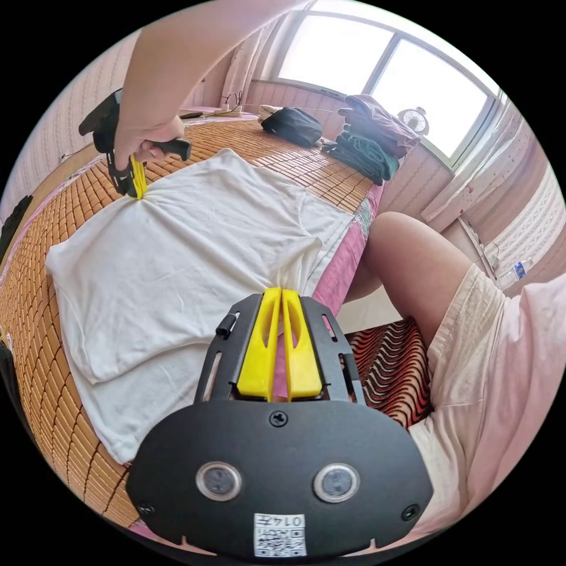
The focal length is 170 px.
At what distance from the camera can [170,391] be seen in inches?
4.41

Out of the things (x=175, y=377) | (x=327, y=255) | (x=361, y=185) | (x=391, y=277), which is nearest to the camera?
(x=175, y=377)

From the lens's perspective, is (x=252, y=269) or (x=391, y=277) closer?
(x=252, y=269)

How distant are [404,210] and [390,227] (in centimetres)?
137.8

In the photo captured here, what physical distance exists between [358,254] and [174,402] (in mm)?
381

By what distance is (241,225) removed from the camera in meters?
0.224

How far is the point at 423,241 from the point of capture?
26.1 centimetres

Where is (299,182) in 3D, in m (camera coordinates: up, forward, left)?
(0.253, 0.355, -0.033)

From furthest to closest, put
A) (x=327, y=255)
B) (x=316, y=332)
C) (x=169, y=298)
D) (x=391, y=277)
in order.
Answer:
1. (x=391, y=277)
2. (x=327, y=255)
3. (x=169, y=298)
4. (x=316, y=332)

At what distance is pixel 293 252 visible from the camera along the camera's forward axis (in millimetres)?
212

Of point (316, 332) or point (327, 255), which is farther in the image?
point (327, 255)

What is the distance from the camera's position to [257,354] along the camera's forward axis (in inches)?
2.92

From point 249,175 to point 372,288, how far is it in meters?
0.466

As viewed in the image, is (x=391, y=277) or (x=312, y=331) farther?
(x=391, y=277)

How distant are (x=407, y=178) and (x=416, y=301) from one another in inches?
58.15

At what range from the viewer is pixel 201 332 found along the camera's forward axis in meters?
0.143

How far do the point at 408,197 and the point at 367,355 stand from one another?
1575 millimetres

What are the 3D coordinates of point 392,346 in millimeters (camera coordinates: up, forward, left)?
(-105, 250, -191)

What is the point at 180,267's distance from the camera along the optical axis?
6.66 inches

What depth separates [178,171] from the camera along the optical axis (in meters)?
0.266

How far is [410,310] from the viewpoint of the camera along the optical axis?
272mm

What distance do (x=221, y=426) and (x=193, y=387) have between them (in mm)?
113

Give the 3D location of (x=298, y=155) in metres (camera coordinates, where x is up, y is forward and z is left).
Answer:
(0.458, 0.469, -0.044)
